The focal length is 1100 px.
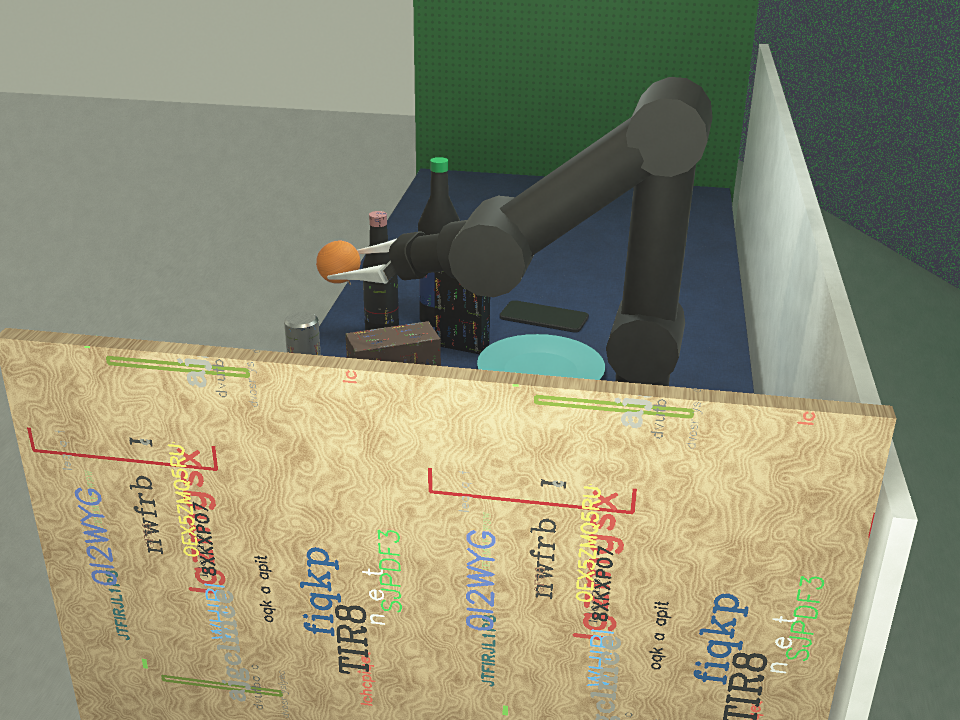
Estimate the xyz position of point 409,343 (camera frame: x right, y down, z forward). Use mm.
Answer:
(-114, -27, 1764)

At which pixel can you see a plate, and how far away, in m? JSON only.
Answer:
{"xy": [543, 357], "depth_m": 1.876}

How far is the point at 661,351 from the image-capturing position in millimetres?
1496

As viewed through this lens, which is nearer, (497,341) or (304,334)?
(304,334)

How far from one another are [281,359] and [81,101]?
613.9 cm

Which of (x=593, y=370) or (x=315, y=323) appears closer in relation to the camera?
(x=315, y=323)

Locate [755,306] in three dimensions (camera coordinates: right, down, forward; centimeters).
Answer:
(53.1, -10.3, 211.0)

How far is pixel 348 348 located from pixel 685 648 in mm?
905

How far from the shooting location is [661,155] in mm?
1369

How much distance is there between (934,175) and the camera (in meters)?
4.334

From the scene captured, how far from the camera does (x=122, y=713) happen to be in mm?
1203

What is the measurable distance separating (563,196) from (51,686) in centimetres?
173.2

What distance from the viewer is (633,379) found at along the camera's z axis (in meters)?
1.527

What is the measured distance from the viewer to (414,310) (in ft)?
6.691

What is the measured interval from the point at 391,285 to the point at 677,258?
0.585 metres

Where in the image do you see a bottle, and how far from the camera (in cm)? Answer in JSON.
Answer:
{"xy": [375, 293], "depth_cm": 187.2}

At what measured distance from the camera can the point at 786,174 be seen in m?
1.820

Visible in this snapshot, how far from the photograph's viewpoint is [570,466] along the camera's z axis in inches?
37.65
